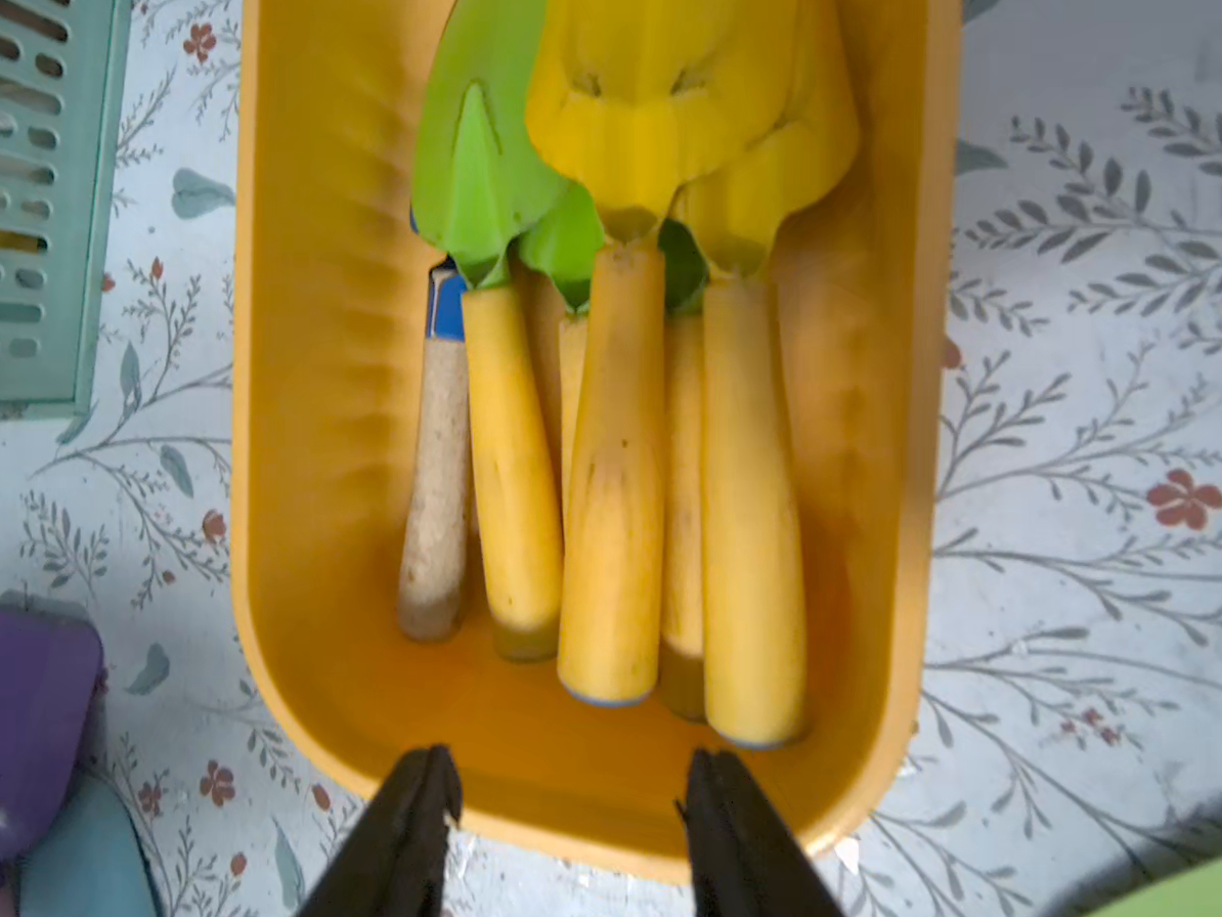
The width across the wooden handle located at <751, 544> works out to 2.1 centimeters.
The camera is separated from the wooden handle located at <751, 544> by 15.7 centimeters.
